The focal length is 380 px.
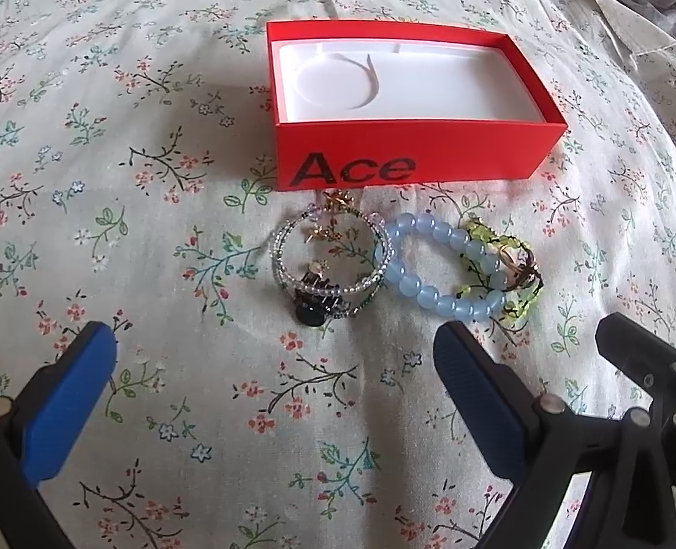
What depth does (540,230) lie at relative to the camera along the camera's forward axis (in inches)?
9.05

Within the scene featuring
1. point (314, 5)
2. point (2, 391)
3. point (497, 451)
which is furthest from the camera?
point (314, 5)

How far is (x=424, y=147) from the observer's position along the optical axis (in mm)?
192

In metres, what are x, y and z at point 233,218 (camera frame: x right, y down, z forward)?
(-0.058, -0.031, 0.203)

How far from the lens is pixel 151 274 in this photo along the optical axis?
0.185 meters

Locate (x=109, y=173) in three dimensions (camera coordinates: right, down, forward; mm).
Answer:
(-137, -58, 191)

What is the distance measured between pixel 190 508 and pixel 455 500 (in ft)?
0.409

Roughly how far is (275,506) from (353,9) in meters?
0.383

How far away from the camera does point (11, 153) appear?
188 millimetres

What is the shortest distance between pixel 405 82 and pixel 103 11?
0.331m

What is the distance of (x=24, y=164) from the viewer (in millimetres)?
187

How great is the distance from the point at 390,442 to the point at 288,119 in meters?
0.172

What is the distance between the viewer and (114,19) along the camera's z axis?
260mm

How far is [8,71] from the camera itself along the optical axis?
208 millimetres

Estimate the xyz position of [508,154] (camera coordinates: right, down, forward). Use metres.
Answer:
(0.108, -0.069, 0.209)

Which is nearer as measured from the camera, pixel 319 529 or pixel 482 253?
pixel 319 529

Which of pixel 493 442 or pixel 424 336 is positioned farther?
pixel 424 336

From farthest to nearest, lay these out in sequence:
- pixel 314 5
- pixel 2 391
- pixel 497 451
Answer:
pixel 314 5 > pixel 2 391 > pixel 497 451

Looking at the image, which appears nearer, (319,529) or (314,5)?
(319,529)

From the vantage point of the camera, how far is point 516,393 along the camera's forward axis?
82 mm

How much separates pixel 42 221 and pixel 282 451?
0.191m

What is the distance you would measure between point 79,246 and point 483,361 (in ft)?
0.681

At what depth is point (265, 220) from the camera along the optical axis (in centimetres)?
20.7
